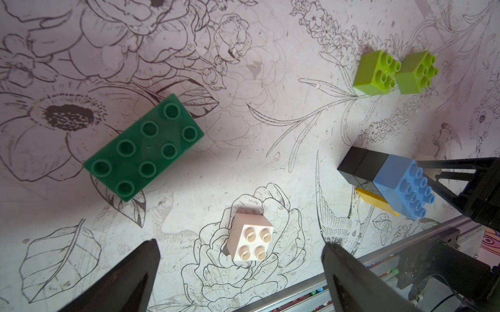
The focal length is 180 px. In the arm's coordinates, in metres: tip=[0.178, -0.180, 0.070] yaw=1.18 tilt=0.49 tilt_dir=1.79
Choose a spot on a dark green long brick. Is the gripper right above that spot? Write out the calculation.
Dark green long brick: at (127, 164)
Where the gripper would land: (213, 202)
Gap right in the image ≈ -0.054 m
Gap up in the image ≈ 0.043 m
Image right, in the arm's axes = (cos(yaw), sin(yaw)) = (cos(1.18), sin(1.18)) = (0.381, 0.925)
Image up, in the arm's axes = (-sin(yaw), cos(yaw)) = (-0.925, 0.381)
Move = gap right · image right + gap up · image up = -0.054 · (0.381, 0.925) + 0.043 · (-0.925, 0.381) = (-0.060, -0.034) m
Target = tip + move = (0.178, -0.180) + (-0.060, -0.034) = (0.118, -0.214) m
Length of the move = √((-0.060)² + (-0.034)²) = 0.069 m
Lined up (within 0.02 m)? 0.069 ≥ 0.02, so no
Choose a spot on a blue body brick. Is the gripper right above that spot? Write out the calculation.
Blue body brick: at (400, 182)
Where the gripper would land: (213, 202)
Gap right in the image ≈ 0.153 m
Gap up in the image ≈ 0.014 m
Image right, in the arm's axes = (cos(yaw), sin(yaw)) = (cos(1.18), sin(1.18)) = (0.381, 0.925)
Image up, in the arm's axes = (-sin(yaw), cos(yaw)) = (-0.925, 0.381)
Move = gap right · image right + gap up · image up = 0.153 · (0.381, 0.925) + 0.014 · (-0.925, 0.381) = (0.045, 0.147) m
Target = tip + move = (0.178, -0.180) + (0.045, 0.147) = (0.223, -0.033) m
Length of the move = √(0.045² + 0.147²) = 0.154 m
Lined up (within 0.02 m)? 0.154 ≥ 0.02, so no
